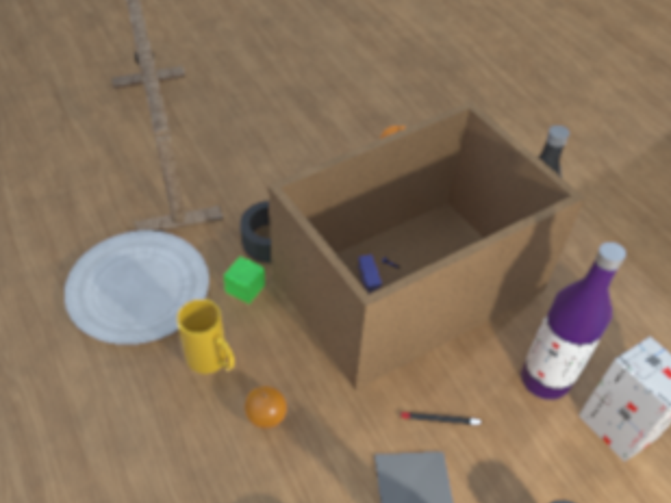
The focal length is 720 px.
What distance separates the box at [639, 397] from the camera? 97 cm
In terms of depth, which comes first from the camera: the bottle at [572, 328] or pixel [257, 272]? the bottle at [572, 328]
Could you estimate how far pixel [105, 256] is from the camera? 125 cm
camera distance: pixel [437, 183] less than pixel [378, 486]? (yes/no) no
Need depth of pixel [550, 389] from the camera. 109 cm
